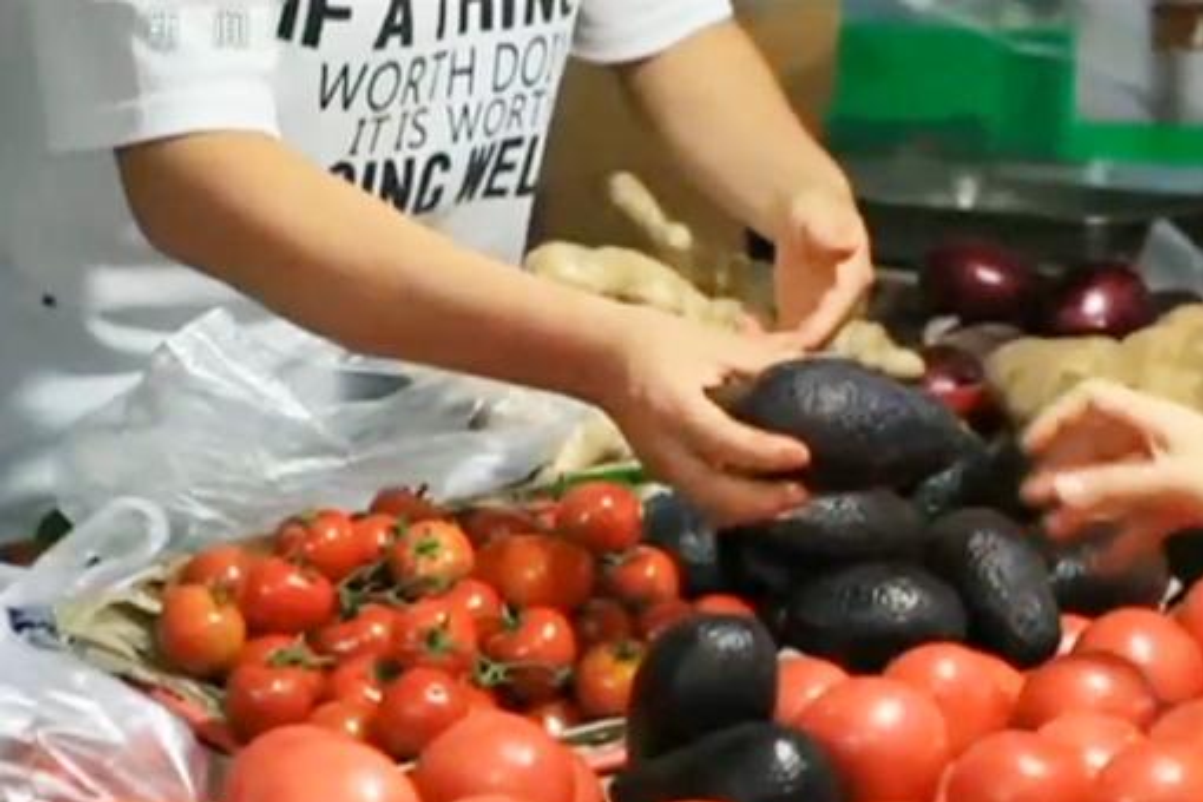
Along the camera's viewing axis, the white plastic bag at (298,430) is 6.8 ft out.
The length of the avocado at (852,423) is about 0.4 ft.
